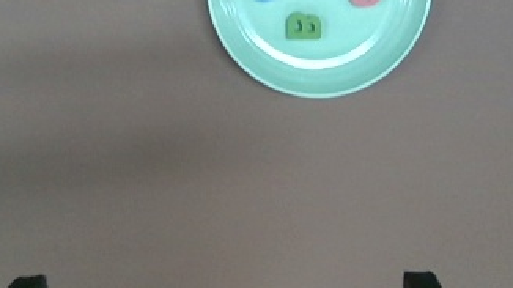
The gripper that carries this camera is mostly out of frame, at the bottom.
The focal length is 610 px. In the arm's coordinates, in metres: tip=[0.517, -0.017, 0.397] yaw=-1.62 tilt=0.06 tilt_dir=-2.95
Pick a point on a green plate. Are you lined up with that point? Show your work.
Green plate: pixel (321, 73)
Where the gripper would land: (243, 56)
Error right in the picture ≈ 0.070 m
Error up in the picture ≈ -0.018 m
Picture right, in the arm's axes = (cos(yaw), sin(yaw)) = (cos(-1.62), sin(-1.62)) = (-0.049, -0.999)
Picture up, in the arm's axes = (-sin(yaw), cos(yaw)) = (0.999, -0.049)
Move = error right * picture right + error up * picture up = 0.070 * (-0.049, -0.999) + (-0.018) * (0.999, -0.049) = (-0.021, -0.069) m
New position = tip + move = (0.517, -0.017) + (-0.021, -0.069) = (0.496, -0.086) m
Distance to move = sqrt((-0.021)^2 + (-0.069)^2) = 0.072 m
Lined up (within 0.02 m)? 0.072 >= 0.02, so no
